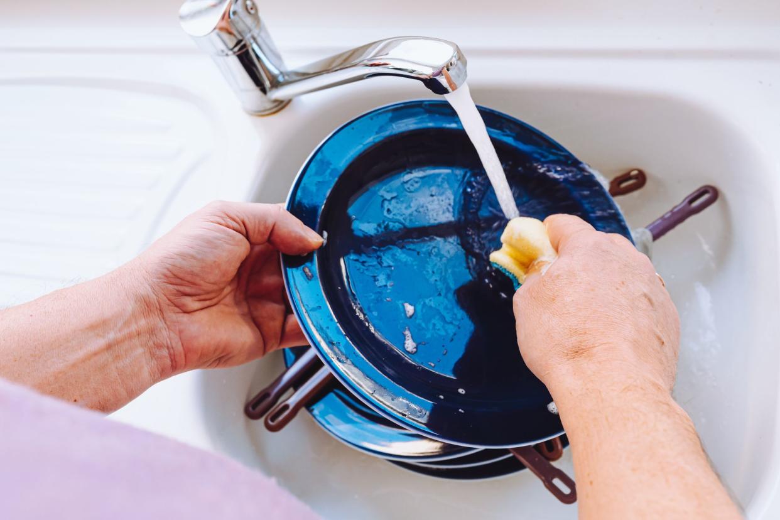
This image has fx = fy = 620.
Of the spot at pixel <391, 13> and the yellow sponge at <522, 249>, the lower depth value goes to the yellow sponge at <522, 249>.
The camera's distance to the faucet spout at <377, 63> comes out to 46.0 cm.
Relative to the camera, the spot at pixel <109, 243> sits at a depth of 56.8 cm.
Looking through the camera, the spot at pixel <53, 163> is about 62.6 cm away.
